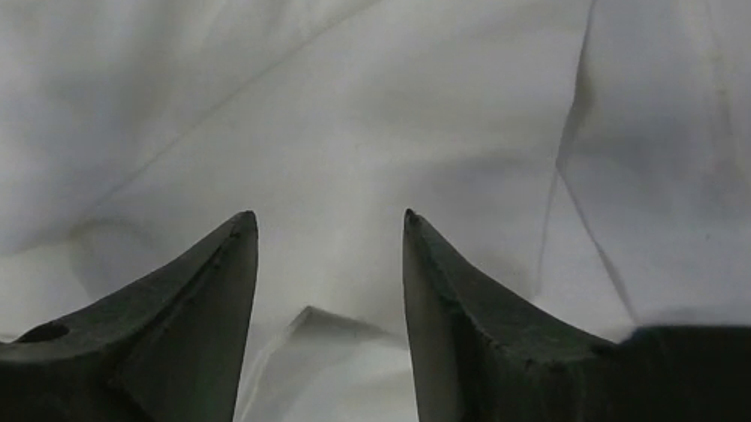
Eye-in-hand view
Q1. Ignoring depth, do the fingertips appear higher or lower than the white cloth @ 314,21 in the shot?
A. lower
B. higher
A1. A.

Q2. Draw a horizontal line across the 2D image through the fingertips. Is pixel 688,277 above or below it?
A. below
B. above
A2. A.

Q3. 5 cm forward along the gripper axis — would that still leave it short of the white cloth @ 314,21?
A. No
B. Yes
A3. B.

